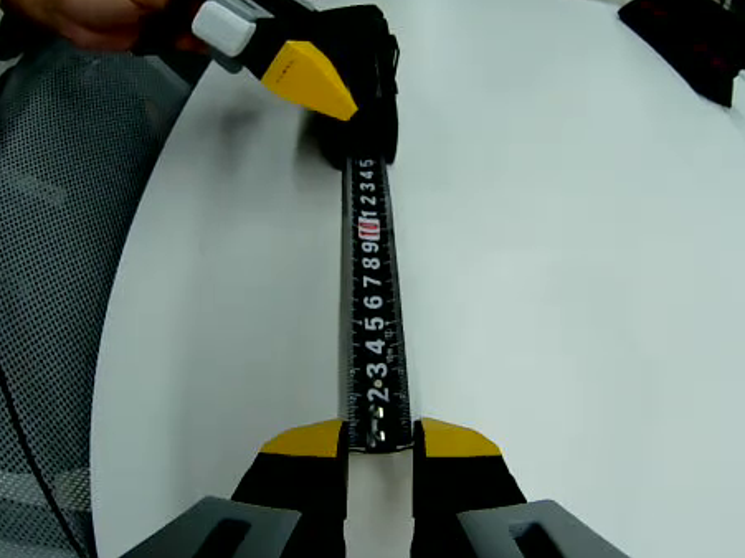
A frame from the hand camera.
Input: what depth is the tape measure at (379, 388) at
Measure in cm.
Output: Estimated at 11.7 cm.
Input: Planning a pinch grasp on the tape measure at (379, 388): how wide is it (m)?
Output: I'd put it at 0.022 m.
